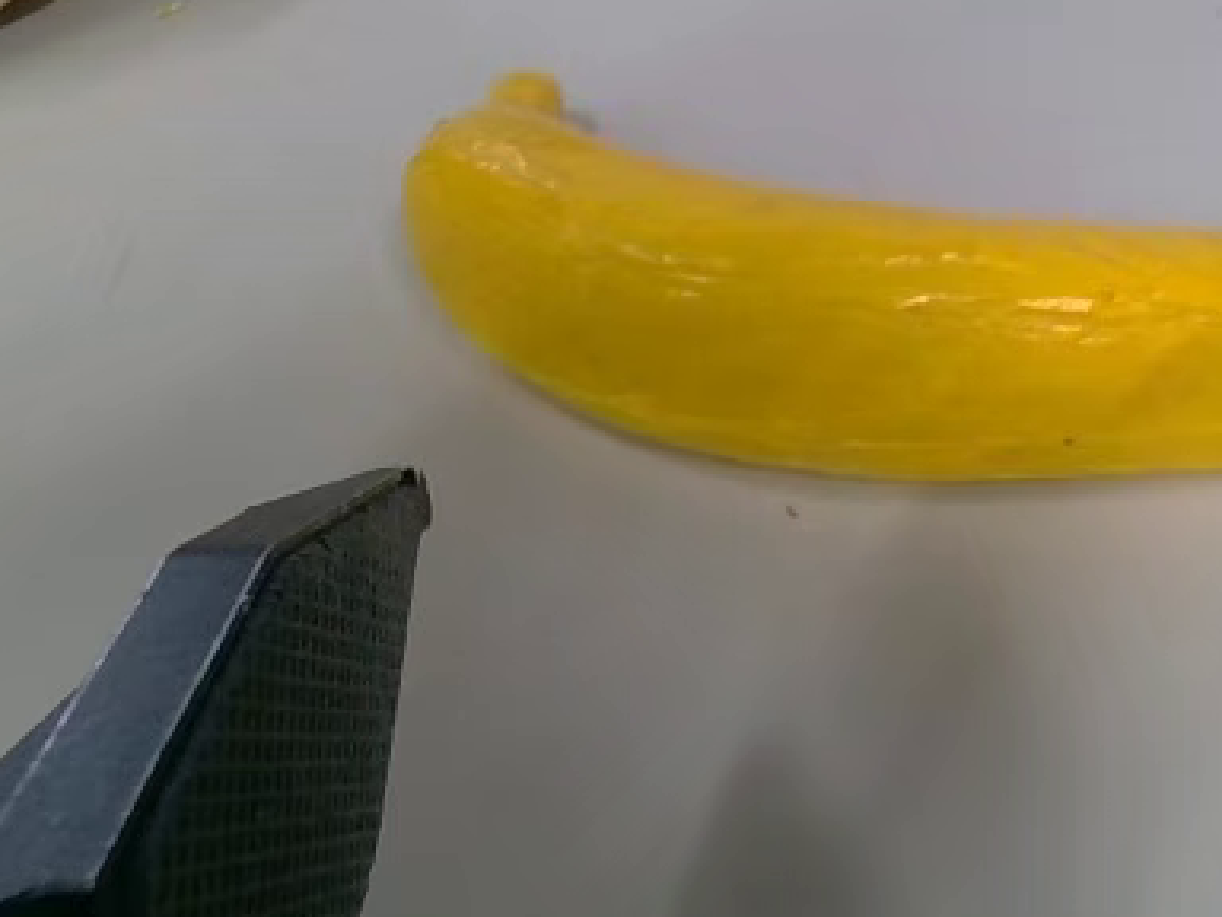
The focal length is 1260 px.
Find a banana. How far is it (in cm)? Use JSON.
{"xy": [711, 313], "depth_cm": 15.1}
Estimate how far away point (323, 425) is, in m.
0.167
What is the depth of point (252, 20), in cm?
23.0
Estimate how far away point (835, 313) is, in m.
0.148
